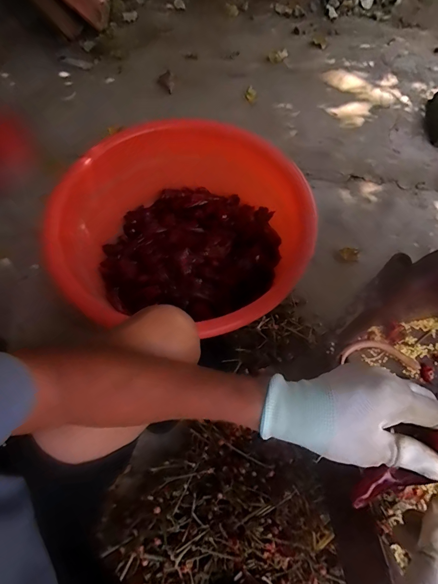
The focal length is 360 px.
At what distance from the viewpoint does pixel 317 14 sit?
4.466ft

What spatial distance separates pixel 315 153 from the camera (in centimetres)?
108.6

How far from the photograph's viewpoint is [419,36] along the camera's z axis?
4.375 feet

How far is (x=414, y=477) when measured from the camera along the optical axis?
0.278 meters

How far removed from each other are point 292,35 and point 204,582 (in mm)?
1650

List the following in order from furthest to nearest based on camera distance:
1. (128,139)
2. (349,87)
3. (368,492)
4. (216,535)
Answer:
(349,87) → (128,139) → (216,535) → (368,492)

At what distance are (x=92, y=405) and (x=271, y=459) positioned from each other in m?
0.466

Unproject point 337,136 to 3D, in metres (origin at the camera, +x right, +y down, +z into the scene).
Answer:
(0.367, -0.480, 1.107)

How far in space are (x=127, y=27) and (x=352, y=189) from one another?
1019 mm

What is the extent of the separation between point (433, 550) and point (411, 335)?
28.4cm

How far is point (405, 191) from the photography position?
1.074 m

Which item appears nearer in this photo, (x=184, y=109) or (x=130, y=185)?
(x=130, y=185)

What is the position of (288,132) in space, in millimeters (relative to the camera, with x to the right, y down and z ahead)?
(218, -500, 1123)

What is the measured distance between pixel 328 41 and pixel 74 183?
1.114 m

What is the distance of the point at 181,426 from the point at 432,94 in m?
1.319

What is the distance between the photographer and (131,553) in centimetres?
64.1

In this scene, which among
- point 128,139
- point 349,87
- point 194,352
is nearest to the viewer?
point 194,352

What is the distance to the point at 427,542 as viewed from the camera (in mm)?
237

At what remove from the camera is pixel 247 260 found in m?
0.842

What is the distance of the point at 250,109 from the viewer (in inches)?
46.27

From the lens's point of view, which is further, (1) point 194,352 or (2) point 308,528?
(2) point 308,528

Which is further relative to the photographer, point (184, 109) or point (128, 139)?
point (184, 109)

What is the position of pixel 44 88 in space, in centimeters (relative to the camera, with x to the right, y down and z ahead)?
(-57.9, -67.4, 118.6)
